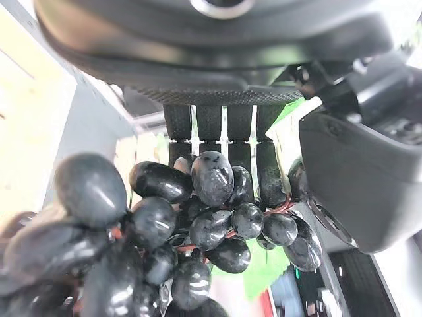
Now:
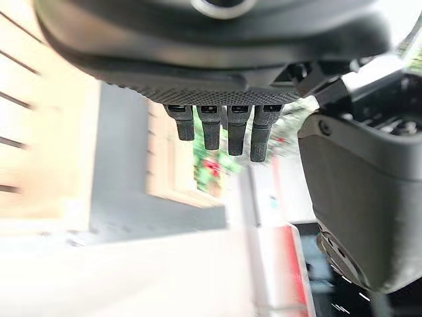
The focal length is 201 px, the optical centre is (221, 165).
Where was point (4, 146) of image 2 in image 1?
out of view
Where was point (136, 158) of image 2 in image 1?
hidden
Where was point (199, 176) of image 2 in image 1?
hidden
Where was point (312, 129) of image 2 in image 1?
on the gripper
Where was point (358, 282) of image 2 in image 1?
on the gripper
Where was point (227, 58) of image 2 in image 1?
on the gripper
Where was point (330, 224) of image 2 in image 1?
on the gripper
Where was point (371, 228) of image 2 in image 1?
on the gripper
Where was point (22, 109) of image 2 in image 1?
out of view
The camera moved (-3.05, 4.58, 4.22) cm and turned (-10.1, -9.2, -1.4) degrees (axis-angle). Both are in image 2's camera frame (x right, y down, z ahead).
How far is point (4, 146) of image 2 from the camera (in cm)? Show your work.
Same point in image 1: out of view, so can't triangulate
Estimated depth ≈ 28.4 cm
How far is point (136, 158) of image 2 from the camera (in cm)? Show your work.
Same point in image 1: hidden, so can't triangulate
Estimated depth ≈ 54.5 cm
